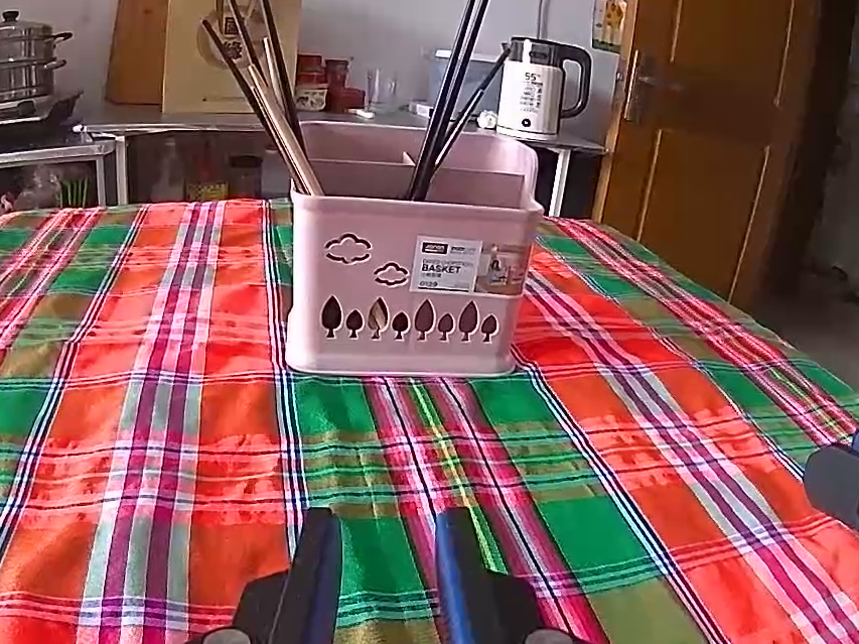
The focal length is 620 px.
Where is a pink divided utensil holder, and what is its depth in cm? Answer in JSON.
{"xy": [403, 285], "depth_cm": 36.1}
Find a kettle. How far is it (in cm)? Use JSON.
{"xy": [532, 77], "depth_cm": 126.4}
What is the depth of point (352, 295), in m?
0.36
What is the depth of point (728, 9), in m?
1.29
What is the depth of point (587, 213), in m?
1.52
